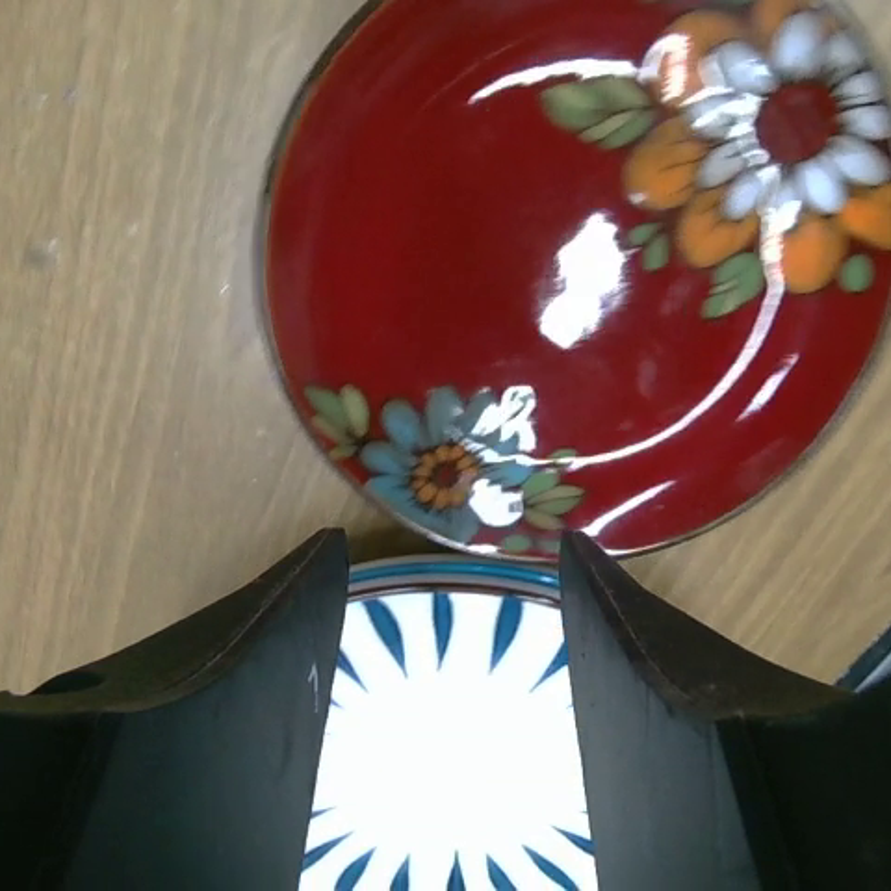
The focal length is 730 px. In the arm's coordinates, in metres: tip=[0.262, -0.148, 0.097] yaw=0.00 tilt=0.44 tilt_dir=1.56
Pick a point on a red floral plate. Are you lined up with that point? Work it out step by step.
Red floral plate: pixel (583, 240)
Where the gripper would land: (460, 432)
Gap right in the picture ~ 0.032 m
Gap up in the picture ~ 0.051 m
Picture right, in the arm's axes = (cos(yaw), sin(yaw)) = (cos(0.00), sin(0.00)) = (1.000, 0.000)
Picture up, in the arm's axes = (-sin(yaw), cos(yaw)) = (0.000, 1.000)
Move = gap right * picture right + gap up * picture up = 0.032 * (1.000, 0.000) + 0.051 * (0.000, 1.000) = (0.032, 0.051) m
Target = tip + move = (0.262, -0.148) + (0.032, 0.051) = (0.294, -0.097) m
Distance to move = sqrt(0.032**2 + 0.051**2) = 0.060 m
Lined up (within 0.02 m)? 0.060 >= 0.02, so no
